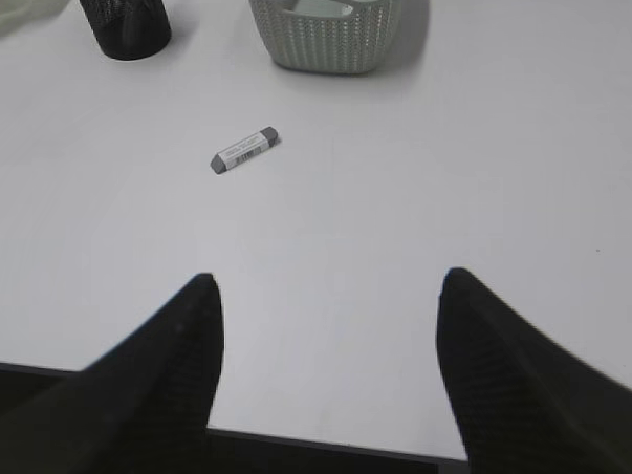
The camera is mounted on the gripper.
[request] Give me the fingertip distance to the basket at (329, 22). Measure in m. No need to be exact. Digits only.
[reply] 0.39
